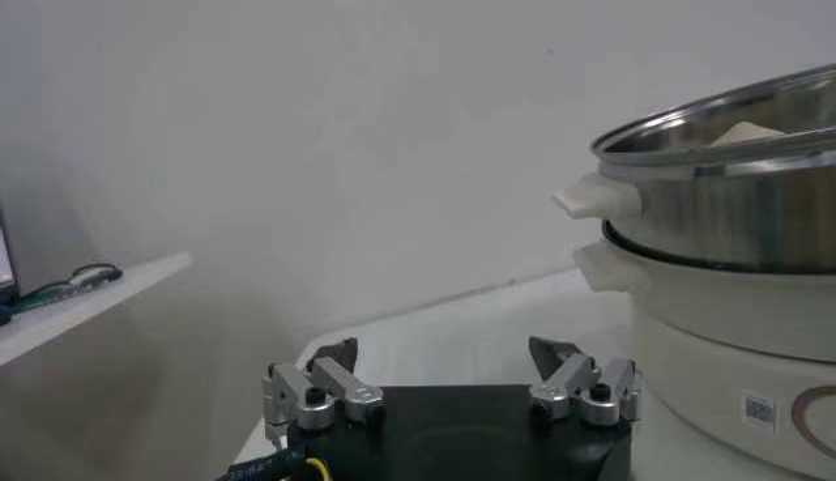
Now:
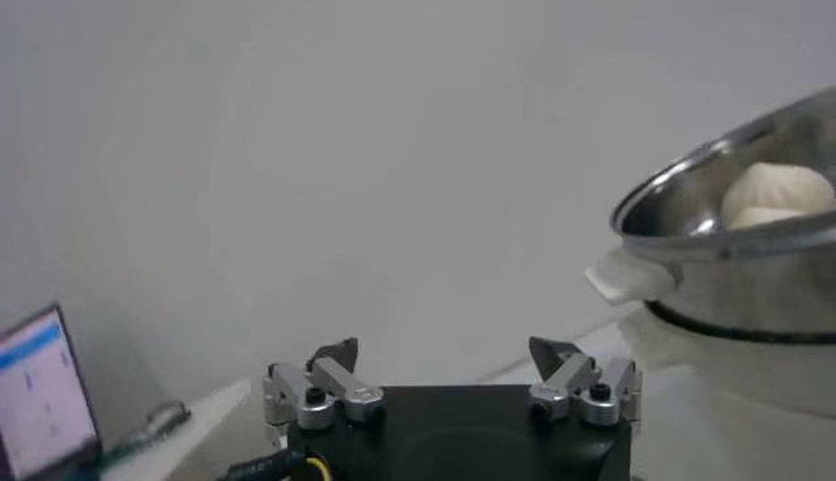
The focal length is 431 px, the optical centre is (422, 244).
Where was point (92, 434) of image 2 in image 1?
[10, 280]
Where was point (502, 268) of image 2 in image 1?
[470, 197]
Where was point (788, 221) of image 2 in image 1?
[776, 138]
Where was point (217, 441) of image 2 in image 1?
[147, 315]
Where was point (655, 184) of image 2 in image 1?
[645, 127]
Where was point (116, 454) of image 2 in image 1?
[33, 298]
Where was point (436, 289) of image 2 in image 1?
[401, 204]
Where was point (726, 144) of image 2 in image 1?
[723, 102]
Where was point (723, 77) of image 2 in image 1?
[733, 49]
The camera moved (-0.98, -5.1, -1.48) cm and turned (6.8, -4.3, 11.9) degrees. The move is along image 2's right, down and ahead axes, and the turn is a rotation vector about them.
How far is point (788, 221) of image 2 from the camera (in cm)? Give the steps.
Same point in image 1: (776, 138)
Lens distortion: small
Corrected for the turn = (776, 138) rotated by (-6.8, 4.3, -11.9) degrees = (795, 110)
Parallax in y = 110 - 221 = -111 px
Pixels from centre = 110 - 244 = -134 px
Depth = (focal length * move down - pixels from centre * move ahead) / parallax = (431 * (-5.1) - (-134) * (-1.48)) / (-111) = (-2198.1 - 198.32) / (-111) = -2396.42 / (-111) = 21.6 cm
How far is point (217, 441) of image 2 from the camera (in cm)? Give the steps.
Same point in image 1: (147, 315)
Lens distortion: small
Corrected for the turn = (147, 315) rotated by (-6.8, 4.3, -11.9) degrees = (207, 416)
Parallax in y = 416 - 441 = -25 px
Pixels from centre = 416 - 244 = 172 px
Depth = (focal length * move down - pixels from centre * move ahead) / parallax = (431 * (-5.1) - 172 * (-1.48)) / (-25) = (-2198.1 - (-254.56)) / (-25) = -1943.54 / (-25) = 77.7 cm
